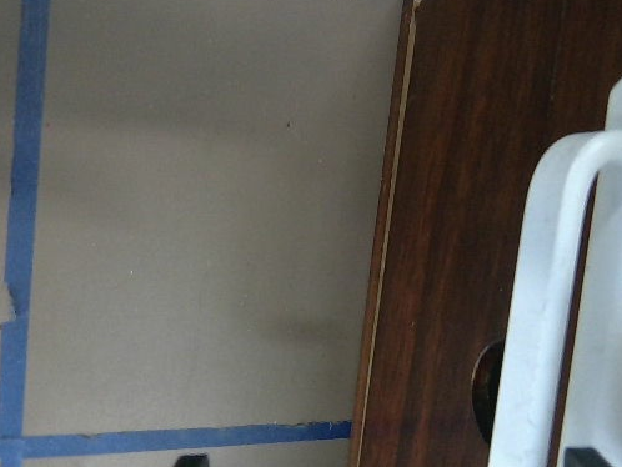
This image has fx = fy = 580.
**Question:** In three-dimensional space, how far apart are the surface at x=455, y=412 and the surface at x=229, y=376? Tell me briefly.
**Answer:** Roughly 112 mm.

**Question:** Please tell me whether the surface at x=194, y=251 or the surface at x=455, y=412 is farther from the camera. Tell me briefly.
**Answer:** That would be the surface at x=194, y=251.

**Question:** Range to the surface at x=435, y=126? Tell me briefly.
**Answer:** Approximately 253 mm.

